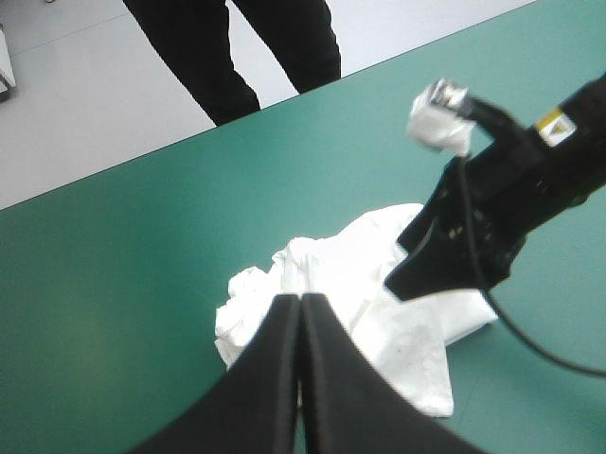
Q: Report the depth value at the spot at column 149, row 326.
1) 1.021 m 2) 0.514 m
A: 2)
Q: What's the camera's distance to the spot at column 571, row 341?
1) 0.220 m 2) 0.451 m
A: 2)
Q: In three-dimensional space, how far apart are the spot at column 571, row 341 and the spot at column 172, row 200?
1) 0.677 m 2) 0.467 m
A: 2)
Q: how far apart the spot at column 367, row 30 and the spot at column 75, row 78
1) 1.248 m 2) 0.598 m 3) 0.286 m
A: 1)
Q: Which is the far one, the spot at column 24, row 251 or the spot at column 367, row 30?
1) the spot at column 367, row 30 2) the spot at column 24, row 251
A: 1)
Q: Compute the depth of the spot at column 468, row 186 in camera coordinates.
1) 0.481 m 2) 0.313 m 3) 0.204 m
A: 2)
Q: What depth does the camera see the spot at column 172, row 200 at?
1) 1.369 m 2) 2.069 m 3) 0.906 m 4) 0.600 m
A: 4)
Q: If I'm looking through this camera, how far away is the spot at column 75, row 78?
1) 2.026 m 2) 1.193 m 3) 3.438 m
A: 1)
